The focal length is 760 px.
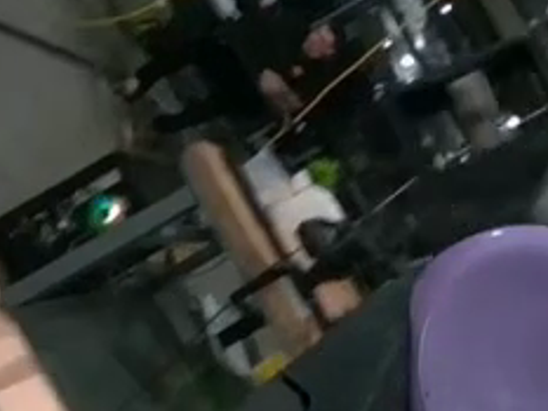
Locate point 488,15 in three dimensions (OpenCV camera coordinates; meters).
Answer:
(1.273, -1.148, 4.406)

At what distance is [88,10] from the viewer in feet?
16.643

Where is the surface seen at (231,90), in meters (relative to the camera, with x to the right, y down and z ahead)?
(-0.227, -0.679, 4.643)

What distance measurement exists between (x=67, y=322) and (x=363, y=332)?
2.380 metres

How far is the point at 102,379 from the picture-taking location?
7.734 ft

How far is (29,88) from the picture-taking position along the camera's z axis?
3.623 m

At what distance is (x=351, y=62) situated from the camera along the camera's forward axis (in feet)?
14.560

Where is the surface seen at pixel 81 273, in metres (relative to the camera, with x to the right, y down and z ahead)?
(-0.469, 0.171, 2.098)

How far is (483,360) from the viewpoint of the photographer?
0.280 ft

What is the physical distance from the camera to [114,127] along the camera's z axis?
4341 mm

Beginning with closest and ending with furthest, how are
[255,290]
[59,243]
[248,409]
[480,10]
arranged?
[248,409]
[255,290]
[59,243]
[480,10]

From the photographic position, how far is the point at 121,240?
1983 mm

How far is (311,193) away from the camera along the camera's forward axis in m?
2.292

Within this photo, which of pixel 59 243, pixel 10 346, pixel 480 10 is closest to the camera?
pixel 10 346

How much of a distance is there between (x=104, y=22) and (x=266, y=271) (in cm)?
376.2

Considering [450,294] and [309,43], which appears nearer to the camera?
[450,294]

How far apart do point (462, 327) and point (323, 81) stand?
441.5 centimetres

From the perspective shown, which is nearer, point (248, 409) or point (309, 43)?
point (248, 409)

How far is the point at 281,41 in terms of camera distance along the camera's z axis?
4.519 meters

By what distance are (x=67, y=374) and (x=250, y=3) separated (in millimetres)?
2943

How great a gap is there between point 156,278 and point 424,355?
298.6cm

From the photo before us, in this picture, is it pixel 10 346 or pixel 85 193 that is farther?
pixel 85 193

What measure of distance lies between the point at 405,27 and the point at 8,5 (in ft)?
6.757
